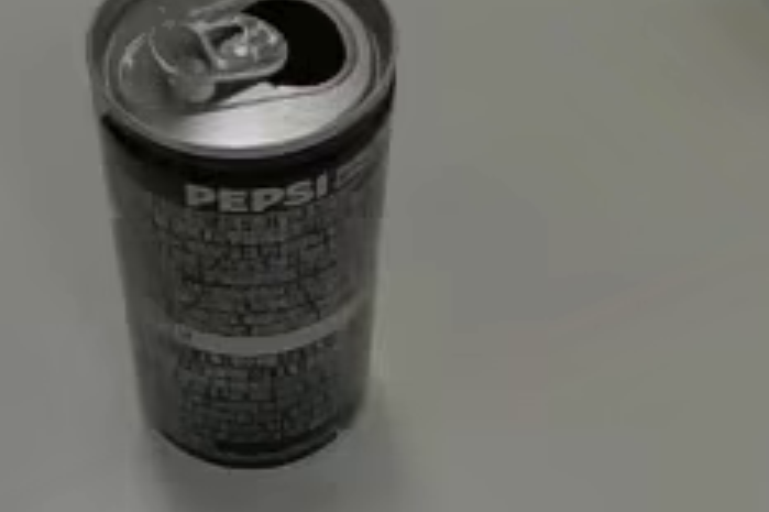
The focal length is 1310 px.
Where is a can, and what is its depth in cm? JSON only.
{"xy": [242, 127], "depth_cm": 20.5}
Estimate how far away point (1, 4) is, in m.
0.368
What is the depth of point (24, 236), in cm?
31.3
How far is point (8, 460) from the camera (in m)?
0.272
